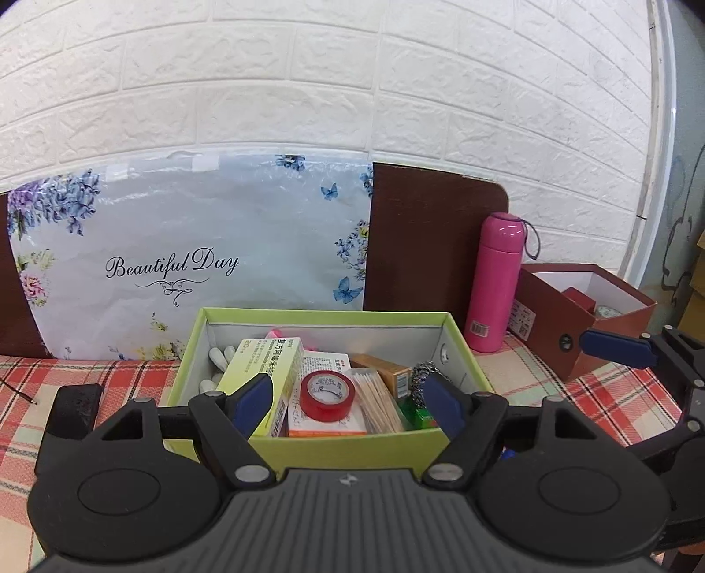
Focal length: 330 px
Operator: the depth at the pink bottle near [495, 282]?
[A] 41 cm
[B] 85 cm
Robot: [A]
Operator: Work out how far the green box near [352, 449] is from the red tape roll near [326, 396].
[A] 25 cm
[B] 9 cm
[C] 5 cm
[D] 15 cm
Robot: [C]
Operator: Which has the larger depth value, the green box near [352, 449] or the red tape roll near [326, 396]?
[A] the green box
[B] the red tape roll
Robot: [B]
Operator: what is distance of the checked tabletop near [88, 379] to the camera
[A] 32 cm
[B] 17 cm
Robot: [A]
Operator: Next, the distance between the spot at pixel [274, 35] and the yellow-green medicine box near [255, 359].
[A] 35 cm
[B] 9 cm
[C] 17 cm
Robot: [A]
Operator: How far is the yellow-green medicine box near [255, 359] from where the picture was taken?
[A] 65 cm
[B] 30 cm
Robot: [B]
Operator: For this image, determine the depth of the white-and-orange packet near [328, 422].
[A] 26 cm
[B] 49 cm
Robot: [A]
